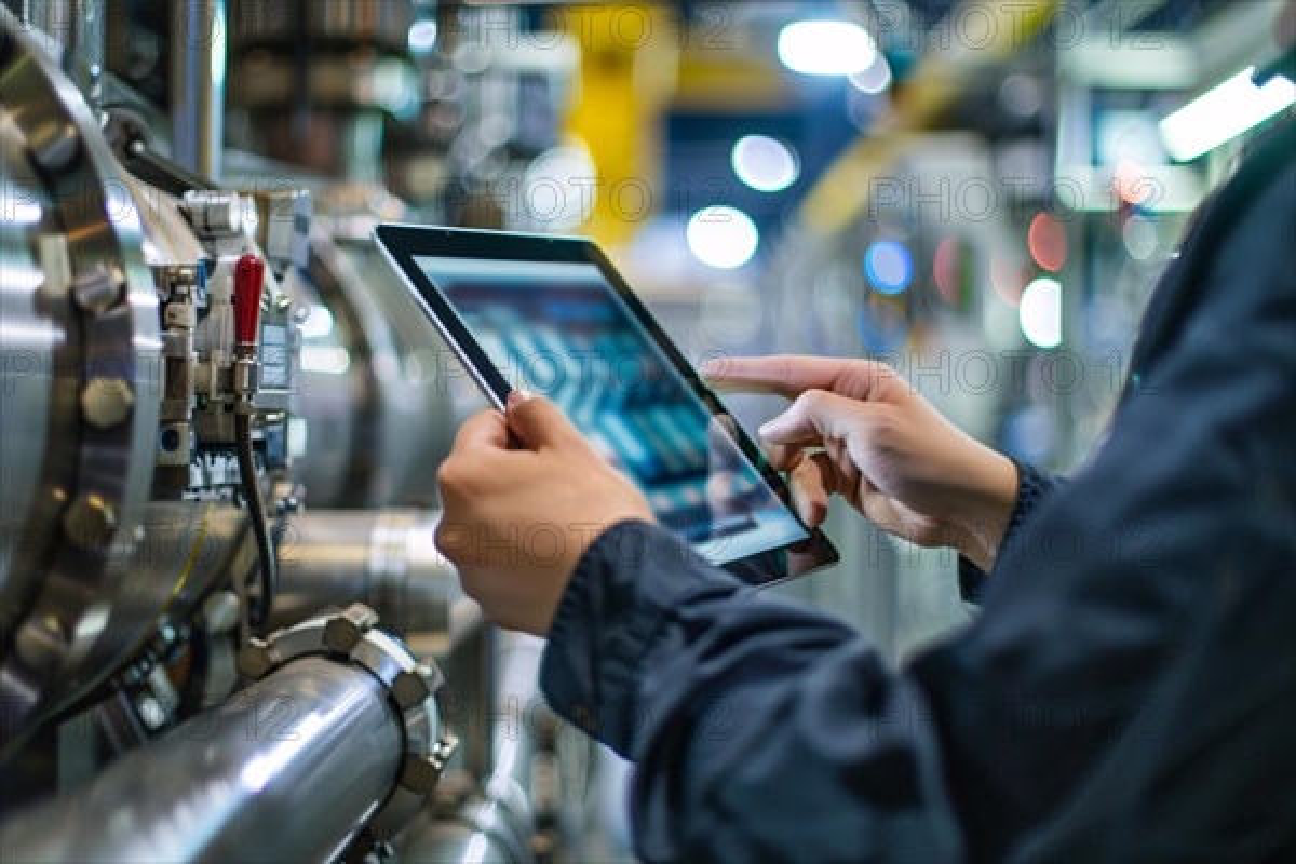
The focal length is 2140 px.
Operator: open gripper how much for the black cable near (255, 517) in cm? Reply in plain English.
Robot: 0.8 cm or so.
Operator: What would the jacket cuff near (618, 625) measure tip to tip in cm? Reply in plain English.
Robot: Estimated 9.6 cm.
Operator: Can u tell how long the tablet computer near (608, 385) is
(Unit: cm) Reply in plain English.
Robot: About 31.6 cm, I think.
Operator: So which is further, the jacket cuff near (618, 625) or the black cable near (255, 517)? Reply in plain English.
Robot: I think the black cable.
